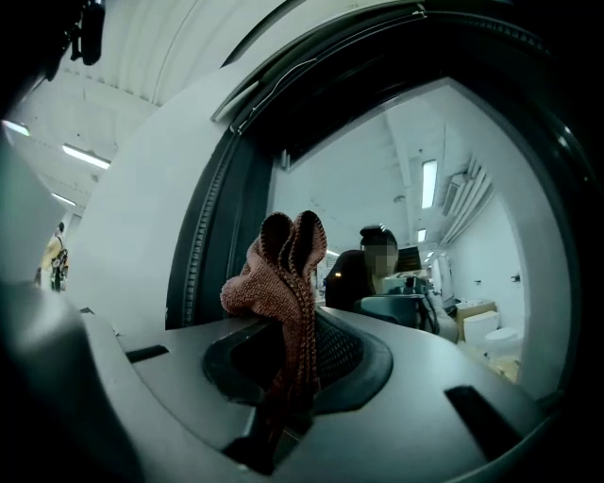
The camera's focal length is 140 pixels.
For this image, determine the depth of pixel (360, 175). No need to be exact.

1978 millimetres

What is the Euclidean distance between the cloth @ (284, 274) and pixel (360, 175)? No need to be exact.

2313 millimetres

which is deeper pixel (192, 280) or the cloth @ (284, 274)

Pixel (192, 280)

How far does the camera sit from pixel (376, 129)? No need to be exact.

1266 millimetres

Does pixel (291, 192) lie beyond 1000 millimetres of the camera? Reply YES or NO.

NO

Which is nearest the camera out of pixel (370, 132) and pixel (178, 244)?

Pixel (178, 244)

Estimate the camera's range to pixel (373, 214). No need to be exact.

2967 millimetres

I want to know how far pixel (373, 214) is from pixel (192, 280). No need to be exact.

3328 millimetres

